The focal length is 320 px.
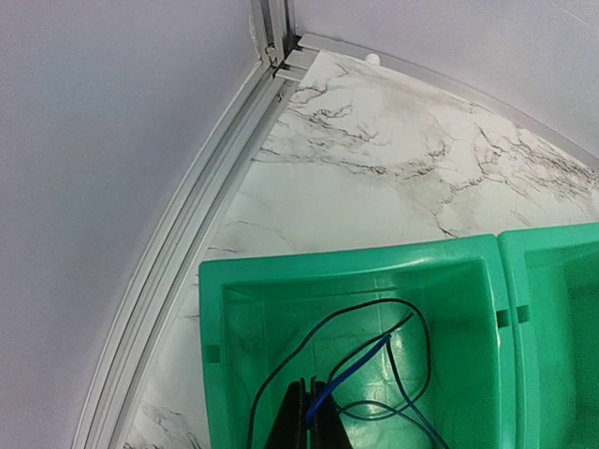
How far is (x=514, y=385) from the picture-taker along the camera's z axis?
95 millimetres

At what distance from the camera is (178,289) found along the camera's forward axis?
0.203m

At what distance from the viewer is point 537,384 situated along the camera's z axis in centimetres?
9.3

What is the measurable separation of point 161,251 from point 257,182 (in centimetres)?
9.3

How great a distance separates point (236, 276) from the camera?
0.114 metres

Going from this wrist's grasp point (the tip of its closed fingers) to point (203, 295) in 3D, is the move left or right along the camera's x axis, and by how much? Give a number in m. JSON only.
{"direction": "left", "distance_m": 0.039}

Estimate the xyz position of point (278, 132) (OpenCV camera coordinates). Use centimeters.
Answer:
(-2.0, -7.2, 22.4)

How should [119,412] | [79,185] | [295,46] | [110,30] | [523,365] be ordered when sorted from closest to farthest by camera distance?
[523,365], [110,30], [79,185], [119,412], [295,46]

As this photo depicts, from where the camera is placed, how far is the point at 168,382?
0.577 feet

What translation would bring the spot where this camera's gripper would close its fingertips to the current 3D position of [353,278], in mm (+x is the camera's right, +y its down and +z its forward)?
(17, -35, 23)

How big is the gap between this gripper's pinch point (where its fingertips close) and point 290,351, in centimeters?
8.4

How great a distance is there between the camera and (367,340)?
0.570 ft

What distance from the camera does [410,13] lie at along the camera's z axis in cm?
21.2

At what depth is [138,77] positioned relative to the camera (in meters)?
0.164

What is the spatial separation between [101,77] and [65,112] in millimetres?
30

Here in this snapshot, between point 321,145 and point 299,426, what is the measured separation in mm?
187

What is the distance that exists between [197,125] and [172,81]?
0.056 meters

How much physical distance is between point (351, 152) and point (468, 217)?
3.72 inches

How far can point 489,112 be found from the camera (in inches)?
8.89

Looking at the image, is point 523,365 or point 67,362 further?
point 67,362

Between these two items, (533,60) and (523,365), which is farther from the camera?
(533,60)

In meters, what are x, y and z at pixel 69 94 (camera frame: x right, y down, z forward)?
(-0.123, -0.071, 0.122)

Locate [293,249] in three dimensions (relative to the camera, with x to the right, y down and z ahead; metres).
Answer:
(-0.007, 0.012, 0.198)

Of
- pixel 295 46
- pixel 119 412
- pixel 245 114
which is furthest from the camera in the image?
pixel 295 46

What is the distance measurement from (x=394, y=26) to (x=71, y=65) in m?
0.250

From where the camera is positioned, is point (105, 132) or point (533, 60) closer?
point (105, 132)

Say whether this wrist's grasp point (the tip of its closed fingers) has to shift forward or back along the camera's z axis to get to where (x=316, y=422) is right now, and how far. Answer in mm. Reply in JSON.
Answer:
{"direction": "back", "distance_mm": 25}
